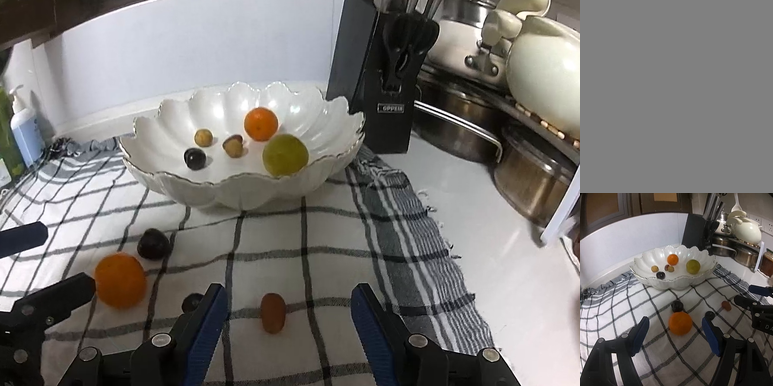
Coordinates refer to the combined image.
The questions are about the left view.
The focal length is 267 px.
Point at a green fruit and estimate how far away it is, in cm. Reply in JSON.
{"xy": [285, 154], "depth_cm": 26.4}
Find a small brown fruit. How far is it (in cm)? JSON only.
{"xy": [274, 313], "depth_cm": 17.0}
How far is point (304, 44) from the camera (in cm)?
40.3
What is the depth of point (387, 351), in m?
0.07
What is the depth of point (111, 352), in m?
0.14
